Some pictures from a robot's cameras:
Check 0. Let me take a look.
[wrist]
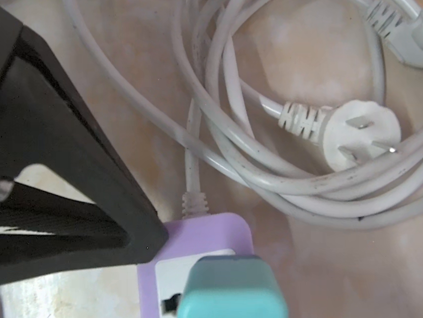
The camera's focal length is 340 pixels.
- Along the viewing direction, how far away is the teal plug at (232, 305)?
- about 2.9 inches
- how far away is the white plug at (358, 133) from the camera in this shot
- about 5.7 inches
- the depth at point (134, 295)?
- about 6.5 inches
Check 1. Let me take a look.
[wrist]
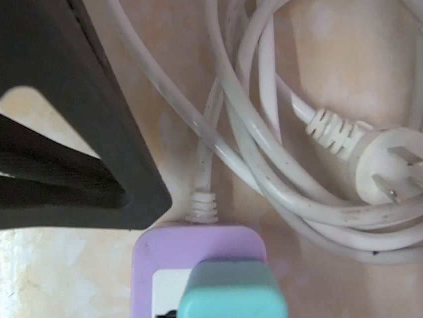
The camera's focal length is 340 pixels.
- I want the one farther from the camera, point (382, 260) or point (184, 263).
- point (382, 260)
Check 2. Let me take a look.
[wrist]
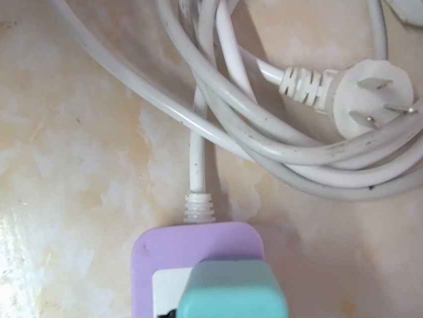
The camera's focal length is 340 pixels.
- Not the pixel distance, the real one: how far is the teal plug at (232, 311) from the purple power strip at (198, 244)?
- about 1.9 inches
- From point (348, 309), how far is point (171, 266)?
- about 3.4 inches
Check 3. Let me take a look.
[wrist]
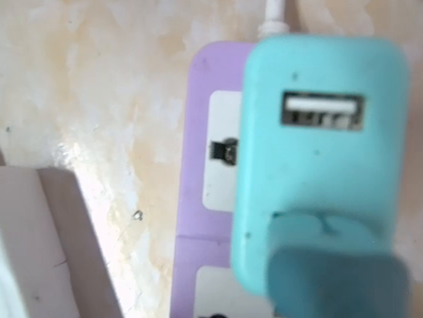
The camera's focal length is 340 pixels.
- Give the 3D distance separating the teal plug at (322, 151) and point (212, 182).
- about 2.1 inches
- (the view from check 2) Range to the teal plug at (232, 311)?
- about 2.9 inches
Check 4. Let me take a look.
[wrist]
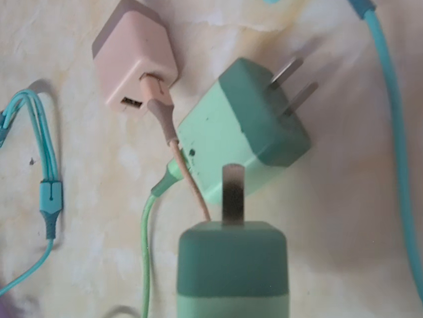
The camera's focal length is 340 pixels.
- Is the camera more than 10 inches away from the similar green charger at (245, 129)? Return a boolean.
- false
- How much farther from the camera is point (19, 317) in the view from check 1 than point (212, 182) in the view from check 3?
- 1.7 inches
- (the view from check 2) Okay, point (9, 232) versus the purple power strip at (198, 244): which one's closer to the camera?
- the purple power strip at (198, 244)
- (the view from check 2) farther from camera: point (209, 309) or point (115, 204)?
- point (115, 204)
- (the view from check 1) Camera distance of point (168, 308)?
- about 4.6 inches
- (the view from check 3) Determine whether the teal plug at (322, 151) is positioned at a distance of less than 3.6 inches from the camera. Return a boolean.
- true
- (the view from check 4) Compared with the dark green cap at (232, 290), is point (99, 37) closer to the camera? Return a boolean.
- false
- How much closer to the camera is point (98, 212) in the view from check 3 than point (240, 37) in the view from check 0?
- 2.0 inches
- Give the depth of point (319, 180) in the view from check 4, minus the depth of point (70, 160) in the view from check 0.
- 1.6 inches
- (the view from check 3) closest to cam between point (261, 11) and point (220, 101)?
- point (220, 101)
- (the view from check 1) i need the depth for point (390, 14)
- about 6.6 inches
